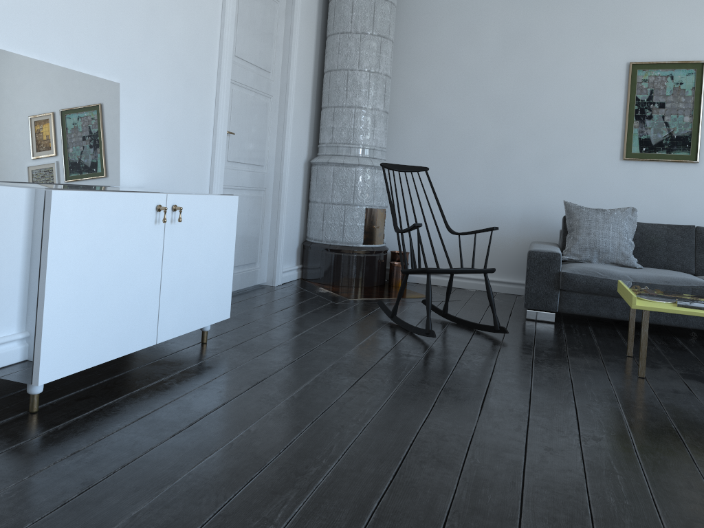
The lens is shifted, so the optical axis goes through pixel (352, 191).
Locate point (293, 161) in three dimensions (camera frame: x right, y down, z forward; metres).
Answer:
(-0.49, -0.25, 5.06)

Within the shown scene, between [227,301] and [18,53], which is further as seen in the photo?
[227,301]

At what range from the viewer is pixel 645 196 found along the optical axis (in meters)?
4.98

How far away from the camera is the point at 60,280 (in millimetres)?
1939

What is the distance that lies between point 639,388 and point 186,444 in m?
2.01

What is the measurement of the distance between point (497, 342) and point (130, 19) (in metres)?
2.61

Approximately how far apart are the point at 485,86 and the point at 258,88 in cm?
209

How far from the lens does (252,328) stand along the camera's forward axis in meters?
3.35

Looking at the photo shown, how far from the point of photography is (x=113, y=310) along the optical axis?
2.19 m

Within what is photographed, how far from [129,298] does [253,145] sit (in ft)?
7.58

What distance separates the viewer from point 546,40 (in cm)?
524

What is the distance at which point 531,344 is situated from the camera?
3.44 m

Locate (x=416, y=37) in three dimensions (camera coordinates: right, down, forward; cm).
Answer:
(59, -143, 560)

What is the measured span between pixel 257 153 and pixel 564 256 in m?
2.42

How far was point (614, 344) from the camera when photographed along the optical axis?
357cm

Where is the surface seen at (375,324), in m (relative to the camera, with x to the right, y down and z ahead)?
(0.14, 0.80, 3.68)

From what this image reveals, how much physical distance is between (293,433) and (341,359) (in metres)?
0.92

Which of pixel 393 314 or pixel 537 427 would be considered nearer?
pixel 537 427

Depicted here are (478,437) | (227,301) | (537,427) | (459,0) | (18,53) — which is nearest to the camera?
(478,437)

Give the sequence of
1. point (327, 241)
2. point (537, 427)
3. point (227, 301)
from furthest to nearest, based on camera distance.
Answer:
point (327, 241) > point (227, 301) > point (537, 427)

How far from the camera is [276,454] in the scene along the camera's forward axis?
5.87 ft

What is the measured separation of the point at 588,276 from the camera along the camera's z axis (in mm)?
4006

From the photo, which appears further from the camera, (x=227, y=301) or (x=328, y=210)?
(x=328, y=210)
